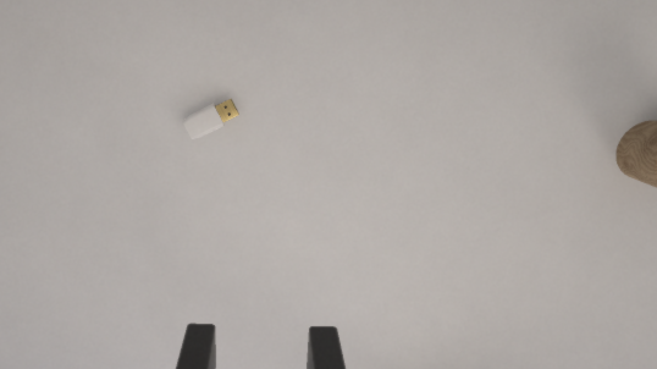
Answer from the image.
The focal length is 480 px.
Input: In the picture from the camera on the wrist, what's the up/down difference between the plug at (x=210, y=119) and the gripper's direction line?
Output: 1.8 cm up
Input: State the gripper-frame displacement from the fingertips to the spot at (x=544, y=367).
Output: 21.5 cm right, 17.6 cm down, 20.0 cm forward
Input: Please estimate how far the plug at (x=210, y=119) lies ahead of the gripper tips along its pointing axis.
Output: 20.9 cm
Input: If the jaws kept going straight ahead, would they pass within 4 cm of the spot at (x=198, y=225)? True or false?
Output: False
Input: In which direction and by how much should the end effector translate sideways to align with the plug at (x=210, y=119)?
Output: 3.7 cm left
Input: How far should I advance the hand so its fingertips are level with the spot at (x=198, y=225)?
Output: 21.2 cm
